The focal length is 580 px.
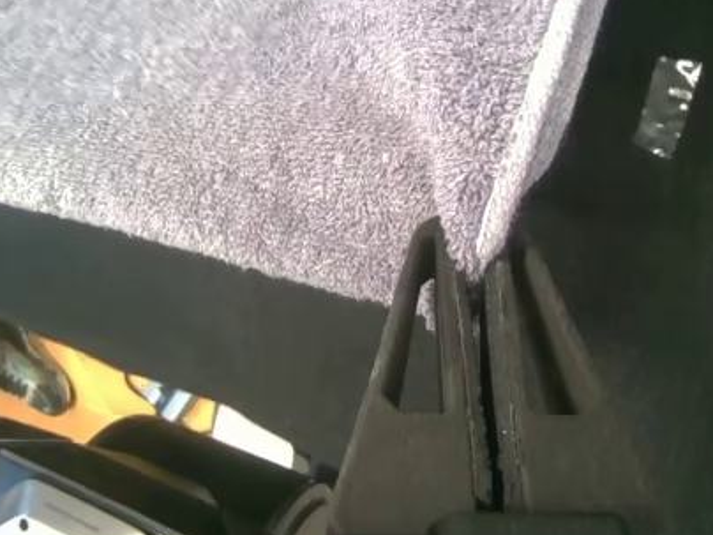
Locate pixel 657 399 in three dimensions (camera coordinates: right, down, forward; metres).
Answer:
(0.106, 0.047, 0.192)

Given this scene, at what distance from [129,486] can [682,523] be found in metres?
0.314

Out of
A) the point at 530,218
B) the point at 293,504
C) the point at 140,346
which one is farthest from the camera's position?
the point at 293,504

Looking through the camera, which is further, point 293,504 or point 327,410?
point 293,504

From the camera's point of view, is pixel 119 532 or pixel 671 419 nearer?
pixel 671 419

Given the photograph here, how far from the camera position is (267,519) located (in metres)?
0.395

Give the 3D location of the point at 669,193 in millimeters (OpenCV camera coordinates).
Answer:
(104, -24, 179)

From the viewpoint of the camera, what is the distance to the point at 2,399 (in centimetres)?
142.5

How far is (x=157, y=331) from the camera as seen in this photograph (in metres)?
0.292

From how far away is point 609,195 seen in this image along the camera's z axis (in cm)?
18.7

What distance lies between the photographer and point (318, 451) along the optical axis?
0.260m

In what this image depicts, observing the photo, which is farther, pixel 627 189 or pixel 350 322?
pixel 350 322

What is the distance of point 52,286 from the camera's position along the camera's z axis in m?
0.320

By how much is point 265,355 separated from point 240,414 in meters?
0.034

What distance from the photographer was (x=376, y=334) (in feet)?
0.780

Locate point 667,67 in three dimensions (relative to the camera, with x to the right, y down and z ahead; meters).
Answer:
(0.100, -0.064, 0.172)

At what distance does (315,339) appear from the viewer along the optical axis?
25.2cm

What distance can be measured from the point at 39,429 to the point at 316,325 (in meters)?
0.281

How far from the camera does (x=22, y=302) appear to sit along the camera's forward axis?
33.4 centimetres

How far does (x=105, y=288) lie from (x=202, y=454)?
17.8 centimetres

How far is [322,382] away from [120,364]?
0.389ft

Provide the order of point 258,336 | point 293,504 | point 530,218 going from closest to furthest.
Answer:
point 530,218
point 258,336
point 293,504

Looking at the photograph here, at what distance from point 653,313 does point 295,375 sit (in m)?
0.151
